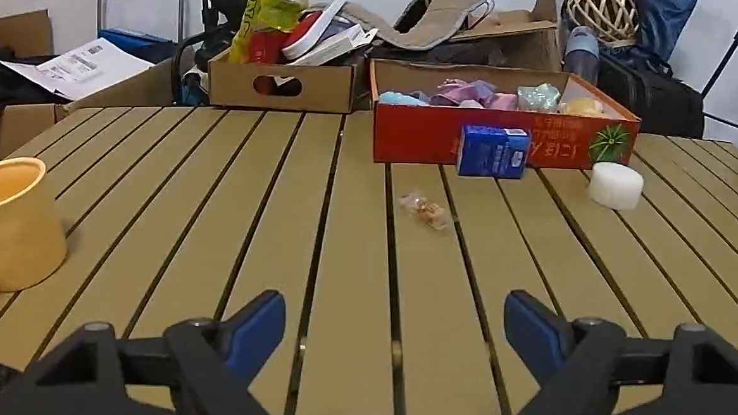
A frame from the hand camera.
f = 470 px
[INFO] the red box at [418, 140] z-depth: 51.1 cm
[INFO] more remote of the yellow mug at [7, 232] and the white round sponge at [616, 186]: The white round sponge
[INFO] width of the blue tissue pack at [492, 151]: 7.5 cm
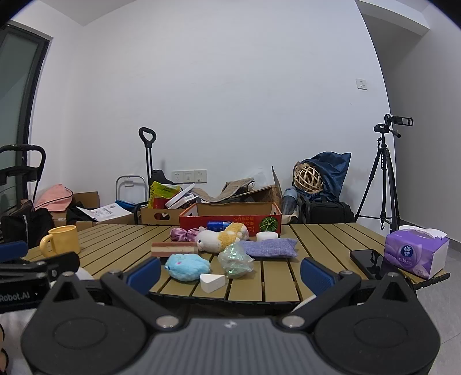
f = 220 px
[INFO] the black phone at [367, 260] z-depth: 37.7 cm
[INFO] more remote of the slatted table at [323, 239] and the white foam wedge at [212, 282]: The slatted table
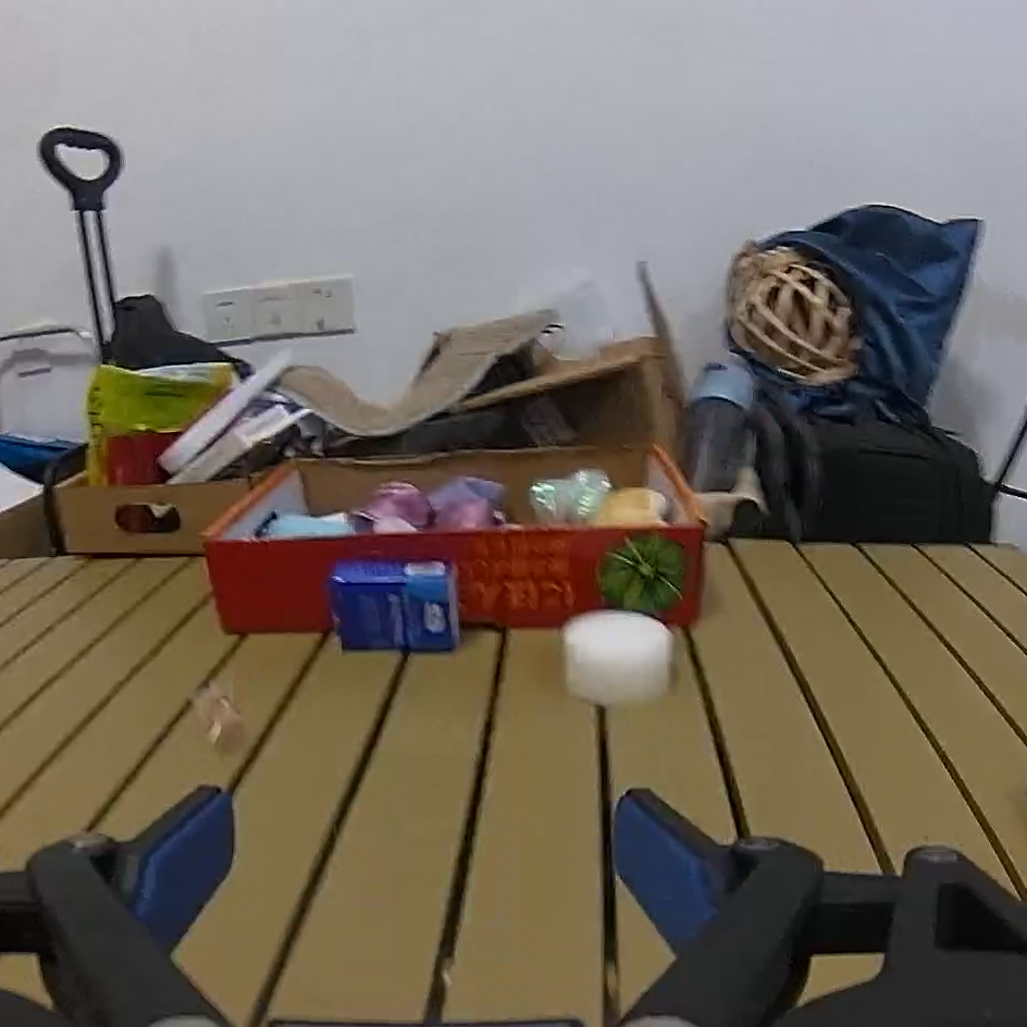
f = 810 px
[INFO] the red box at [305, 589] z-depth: 52.1 cm
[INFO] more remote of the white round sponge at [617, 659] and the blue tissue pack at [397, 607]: The blue tissue pack
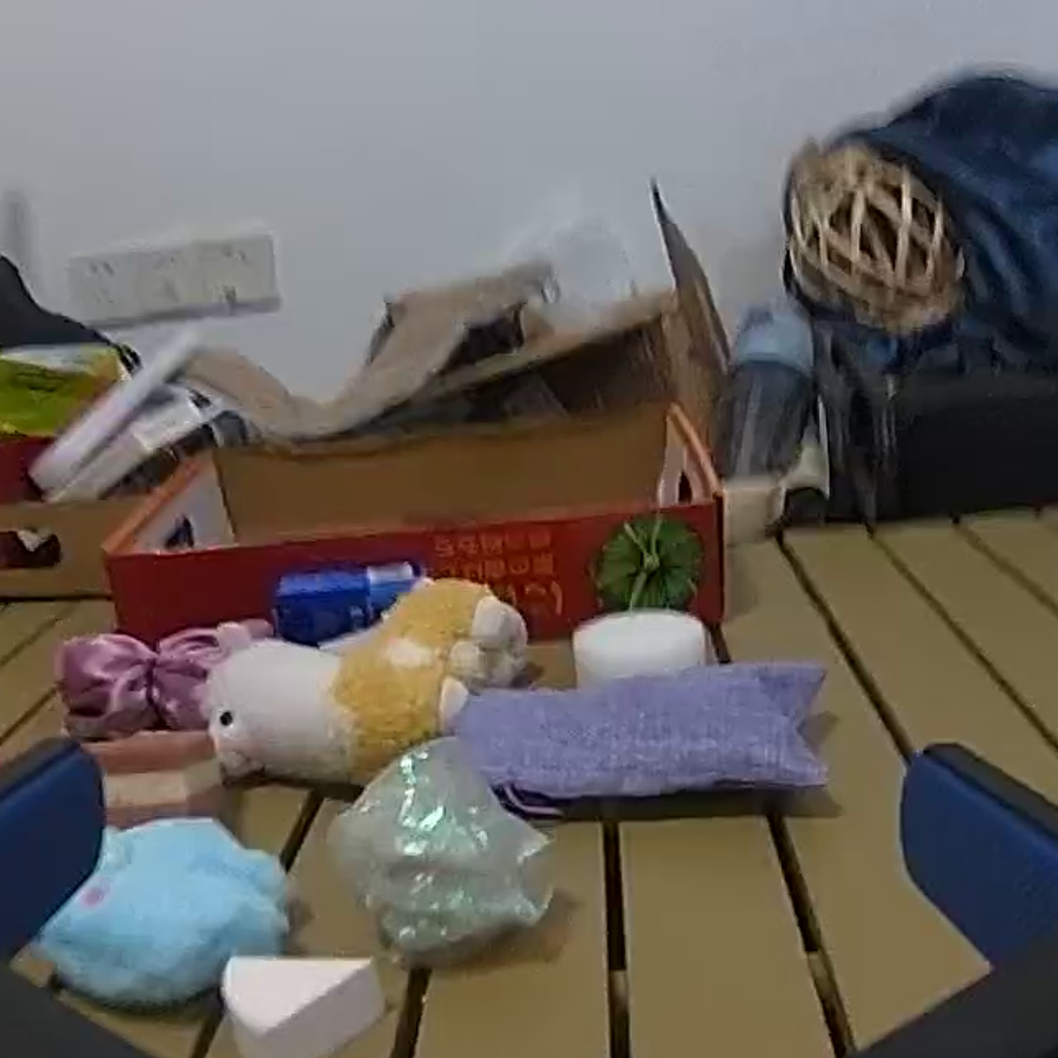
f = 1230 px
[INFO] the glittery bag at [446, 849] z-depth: 33.6 cm
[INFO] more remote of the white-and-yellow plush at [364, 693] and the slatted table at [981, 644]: The slatted table
